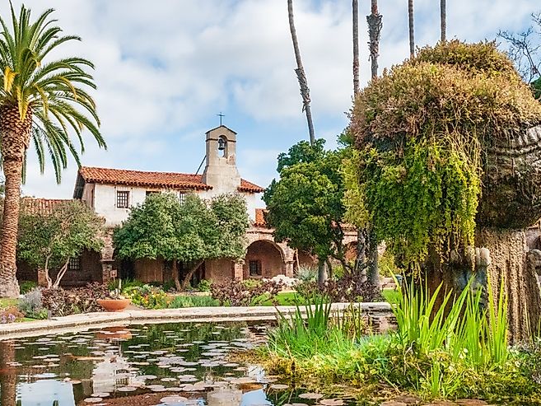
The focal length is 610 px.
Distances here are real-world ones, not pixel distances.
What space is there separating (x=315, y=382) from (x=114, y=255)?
82.0ft

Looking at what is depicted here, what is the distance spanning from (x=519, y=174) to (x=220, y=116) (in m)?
26.3

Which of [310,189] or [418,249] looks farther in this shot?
[310,189]

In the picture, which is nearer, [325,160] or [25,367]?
[25,367]

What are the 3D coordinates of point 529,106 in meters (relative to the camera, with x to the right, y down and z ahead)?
(2.51, -0.94, 6.07)

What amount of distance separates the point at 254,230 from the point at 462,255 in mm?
25914

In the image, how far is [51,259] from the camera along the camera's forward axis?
85.1 feet

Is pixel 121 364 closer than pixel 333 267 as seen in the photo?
Yes

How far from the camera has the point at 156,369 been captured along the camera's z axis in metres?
6.08

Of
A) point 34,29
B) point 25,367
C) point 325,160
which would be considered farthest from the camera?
point 325,160

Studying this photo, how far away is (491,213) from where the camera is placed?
241 inches

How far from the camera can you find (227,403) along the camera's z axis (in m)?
4.57

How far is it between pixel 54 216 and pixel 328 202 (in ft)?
37.8

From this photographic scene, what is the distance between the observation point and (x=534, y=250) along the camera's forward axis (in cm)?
672

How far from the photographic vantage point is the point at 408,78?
614 centimetres

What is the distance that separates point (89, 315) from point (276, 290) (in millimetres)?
6088

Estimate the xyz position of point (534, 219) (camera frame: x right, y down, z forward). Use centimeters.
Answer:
(266, 17, 630)

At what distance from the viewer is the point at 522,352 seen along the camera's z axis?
5.06 metres

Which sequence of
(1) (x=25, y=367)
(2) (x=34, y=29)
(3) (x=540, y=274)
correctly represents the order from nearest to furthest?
(1) (x=25, y=367) < (2) (x=34, y=29) < (3) (x=540, y=274)

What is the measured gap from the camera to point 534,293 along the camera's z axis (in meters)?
6.48

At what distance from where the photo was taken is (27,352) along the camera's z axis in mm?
7300

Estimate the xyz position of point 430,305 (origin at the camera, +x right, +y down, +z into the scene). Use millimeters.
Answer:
(1252, 801, 4867)

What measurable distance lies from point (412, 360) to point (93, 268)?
28.1 metres
